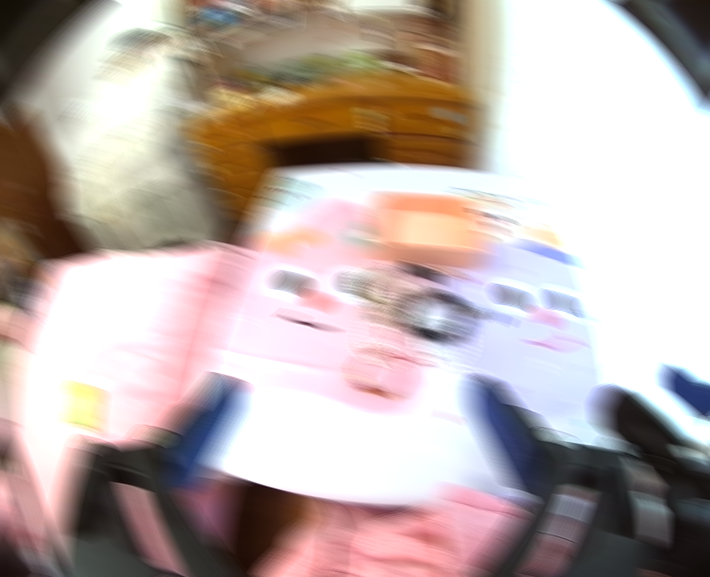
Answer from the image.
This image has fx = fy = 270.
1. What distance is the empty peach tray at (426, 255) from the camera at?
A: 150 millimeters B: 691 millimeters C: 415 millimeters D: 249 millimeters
C: 415 millimeters
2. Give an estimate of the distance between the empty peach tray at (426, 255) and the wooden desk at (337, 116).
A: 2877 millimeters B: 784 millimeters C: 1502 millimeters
B: 784 millimeters
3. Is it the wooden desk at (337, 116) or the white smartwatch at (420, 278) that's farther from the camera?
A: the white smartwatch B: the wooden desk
B: the wooden desk
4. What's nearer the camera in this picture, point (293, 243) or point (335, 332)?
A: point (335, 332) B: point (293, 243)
A: point (335, 332)
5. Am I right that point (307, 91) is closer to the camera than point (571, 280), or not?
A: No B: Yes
A: No
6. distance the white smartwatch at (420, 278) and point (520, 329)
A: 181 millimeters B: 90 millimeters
A: 181 millimeters
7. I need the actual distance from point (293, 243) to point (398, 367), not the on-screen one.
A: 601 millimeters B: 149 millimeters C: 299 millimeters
C: 299 millimeters
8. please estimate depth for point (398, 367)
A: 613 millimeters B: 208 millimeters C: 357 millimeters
C: 357 millimeters
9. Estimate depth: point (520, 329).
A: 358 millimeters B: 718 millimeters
A: 358 millimeters
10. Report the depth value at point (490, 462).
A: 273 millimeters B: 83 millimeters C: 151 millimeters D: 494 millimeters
A: 273 millimeters
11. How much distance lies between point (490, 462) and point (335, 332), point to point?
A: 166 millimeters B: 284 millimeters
B: 284 millimeters
